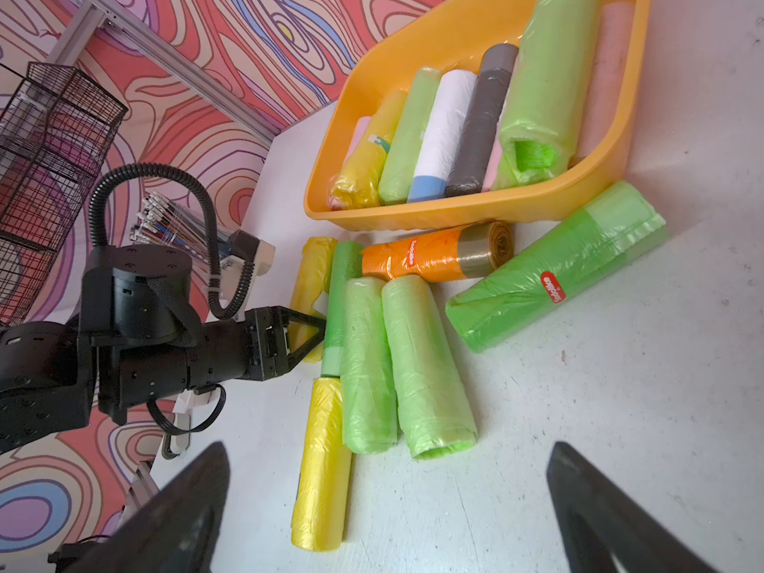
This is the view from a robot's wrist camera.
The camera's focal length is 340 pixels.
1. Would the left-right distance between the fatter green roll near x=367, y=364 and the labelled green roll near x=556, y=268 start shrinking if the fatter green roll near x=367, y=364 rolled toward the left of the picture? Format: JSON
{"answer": "no"}
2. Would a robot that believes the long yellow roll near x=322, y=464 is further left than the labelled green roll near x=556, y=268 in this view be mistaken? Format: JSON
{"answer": "no"}
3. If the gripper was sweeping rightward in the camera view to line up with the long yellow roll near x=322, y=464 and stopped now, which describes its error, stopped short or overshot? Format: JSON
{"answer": "overshot"}
